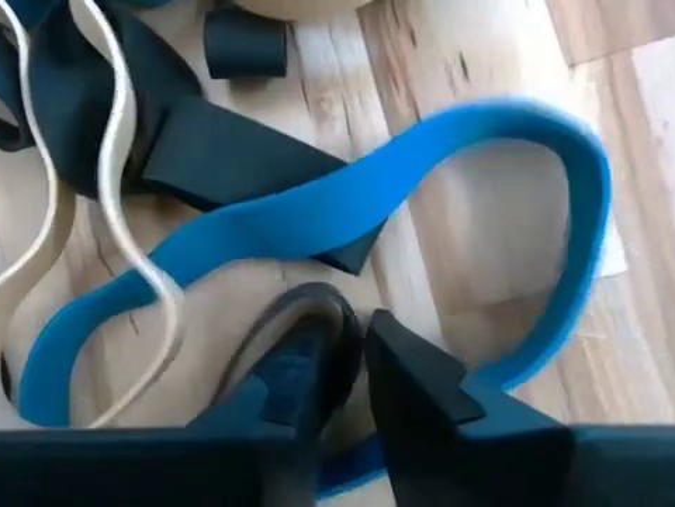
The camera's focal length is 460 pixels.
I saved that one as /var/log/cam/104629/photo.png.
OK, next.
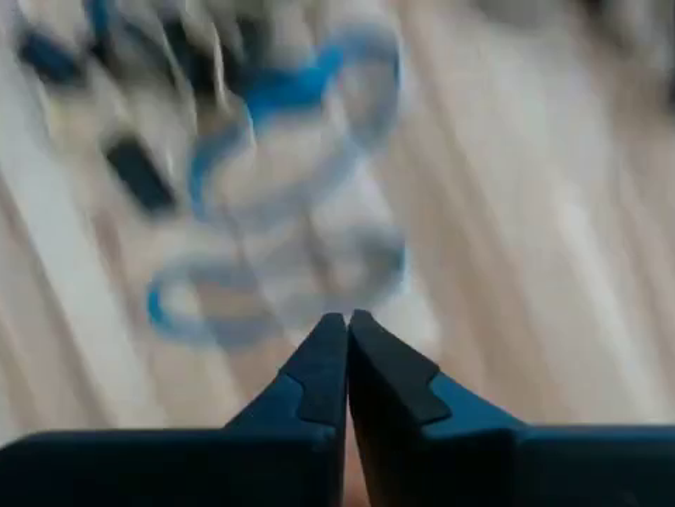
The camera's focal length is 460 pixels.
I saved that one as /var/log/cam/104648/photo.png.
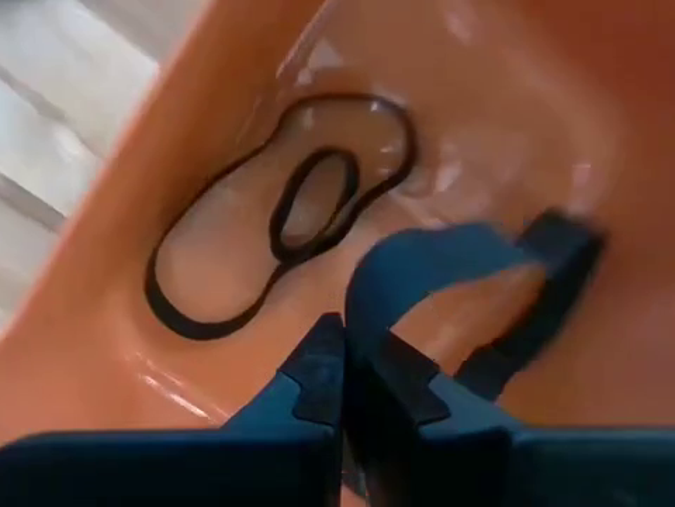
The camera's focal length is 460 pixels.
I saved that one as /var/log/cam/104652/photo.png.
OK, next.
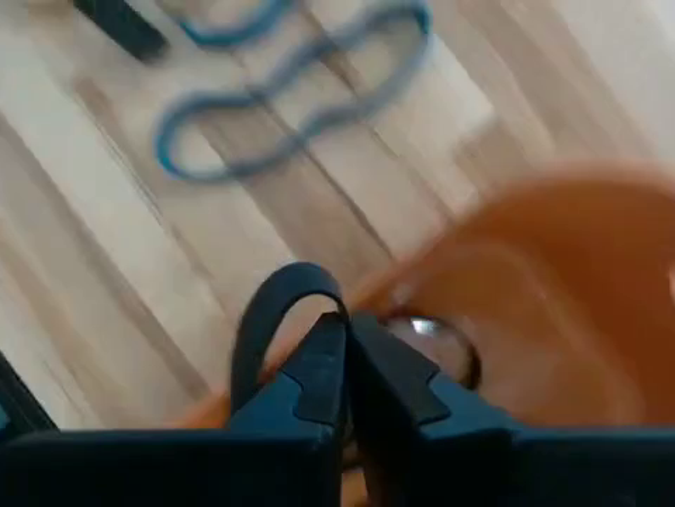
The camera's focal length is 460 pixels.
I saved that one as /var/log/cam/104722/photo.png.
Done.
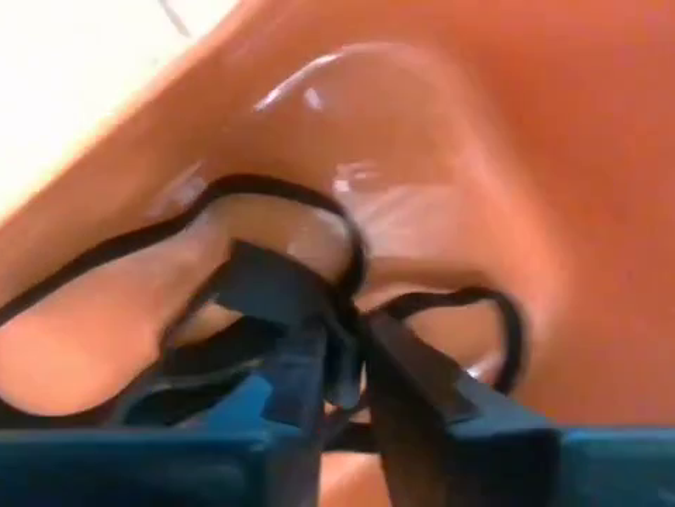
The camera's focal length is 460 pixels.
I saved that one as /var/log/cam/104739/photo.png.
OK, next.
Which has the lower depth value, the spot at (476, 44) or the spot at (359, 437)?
the spot at (476, 44)

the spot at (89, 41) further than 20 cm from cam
no

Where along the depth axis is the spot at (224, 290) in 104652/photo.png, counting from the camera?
22.5 cm

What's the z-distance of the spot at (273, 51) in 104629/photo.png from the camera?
10.6 cm

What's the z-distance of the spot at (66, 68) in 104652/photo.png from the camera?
19.1 cm

